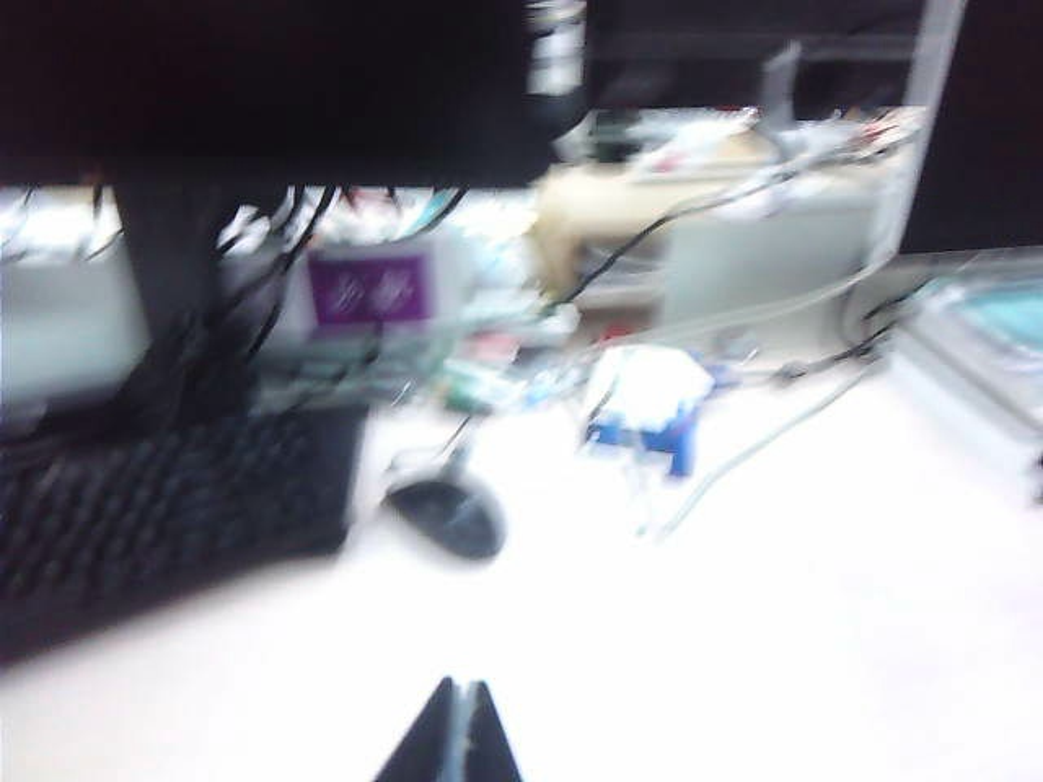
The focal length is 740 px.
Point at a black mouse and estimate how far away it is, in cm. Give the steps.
Pixel: (458, 514)
Opposite edges: (432, 539), (468, 485)
Size in the image = sqrt((468 - 432)^2 + (539 - 485)^2) = 65 px
Real size ≈ 4.8 cm
Distance = focal length * real size / size in the image = 740 * 4.8 / 65 = 54.6 cm
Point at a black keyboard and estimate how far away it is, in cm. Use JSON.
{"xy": [114, 528], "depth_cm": 50.3}
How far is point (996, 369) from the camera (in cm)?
64.5
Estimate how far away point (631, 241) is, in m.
0.763
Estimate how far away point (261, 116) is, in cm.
42.3
